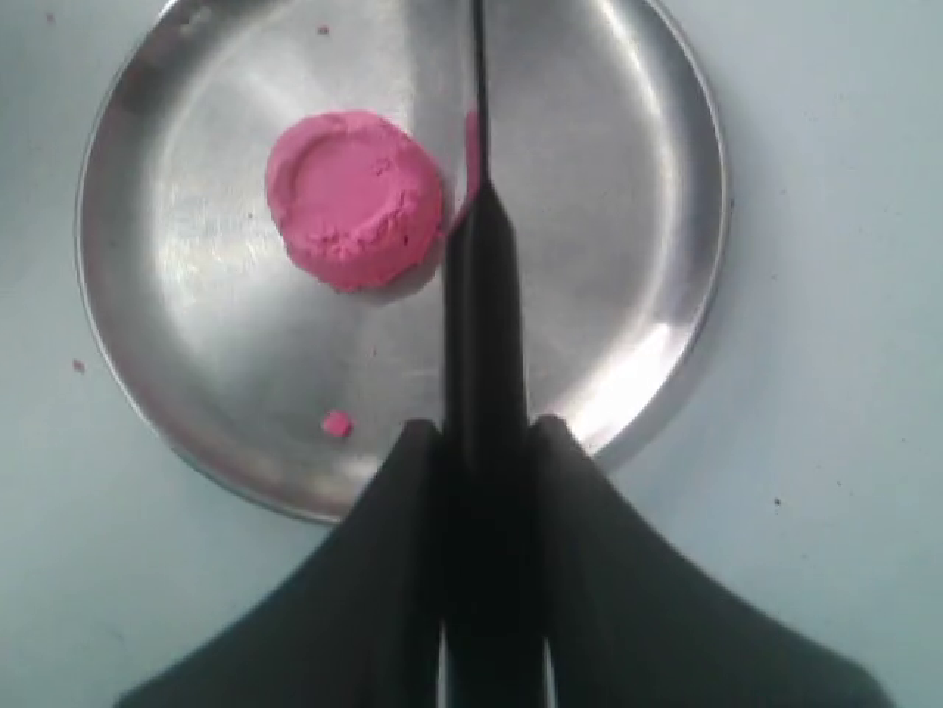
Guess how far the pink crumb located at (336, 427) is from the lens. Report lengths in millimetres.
The camera is 290 millimetres from the pink crumb located at (336, 427).

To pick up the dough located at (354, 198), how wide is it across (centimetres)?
Maybe 6.8 centimetres.

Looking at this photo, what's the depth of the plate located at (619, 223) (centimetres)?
The plate located at (619, 223) sits about 29.5 centimetres away.

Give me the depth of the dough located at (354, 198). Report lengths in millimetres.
283 millimetres, roughly.

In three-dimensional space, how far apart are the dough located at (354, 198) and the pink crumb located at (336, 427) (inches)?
About 3.6 inches, straight-line.

